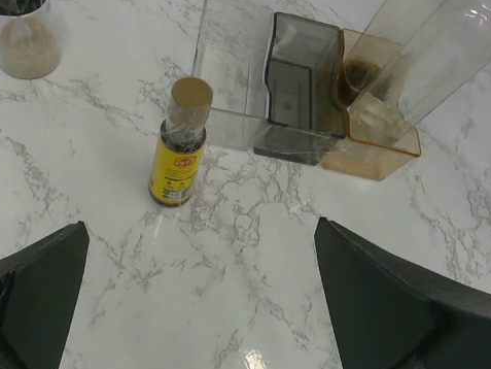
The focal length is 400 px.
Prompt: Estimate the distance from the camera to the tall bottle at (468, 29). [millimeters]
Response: 301

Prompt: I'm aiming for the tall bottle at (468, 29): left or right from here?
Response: right

